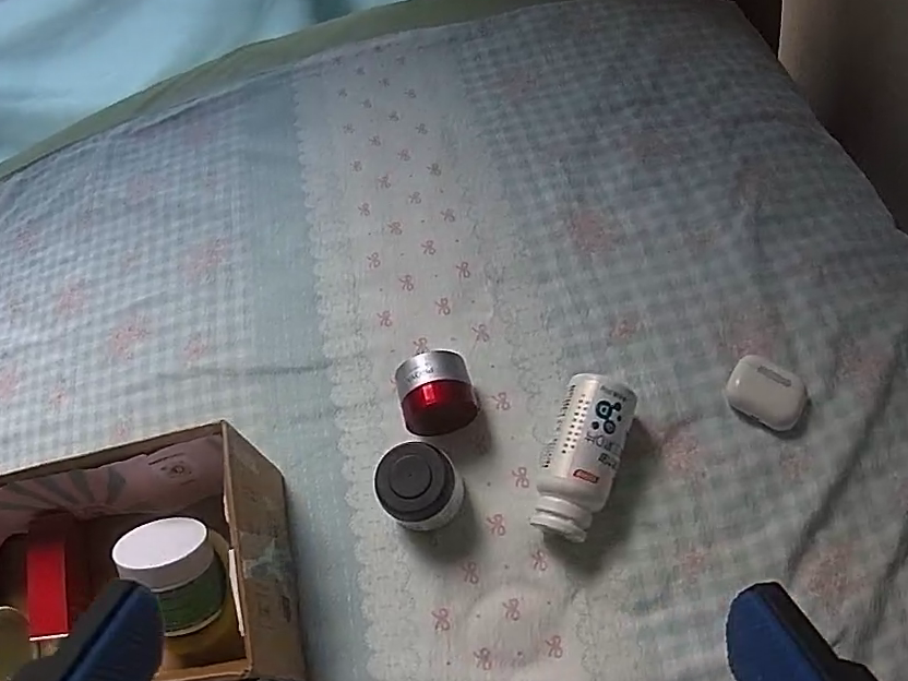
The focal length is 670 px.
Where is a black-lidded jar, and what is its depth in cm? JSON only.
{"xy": [420, 488], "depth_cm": 43.1}
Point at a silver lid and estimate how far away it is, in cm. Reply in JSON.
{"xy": [432, 367], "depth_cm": 46.5}
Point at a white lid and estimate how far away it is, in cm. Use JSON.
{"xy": [172, 570], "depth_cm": 38.9}
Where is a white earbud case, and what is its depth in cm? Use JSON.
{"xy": [767, 395], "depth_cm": 43.1}
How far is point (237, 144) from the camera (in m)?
0.676
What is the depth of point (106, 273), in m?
0.636
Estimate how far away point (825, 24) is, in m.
0.662
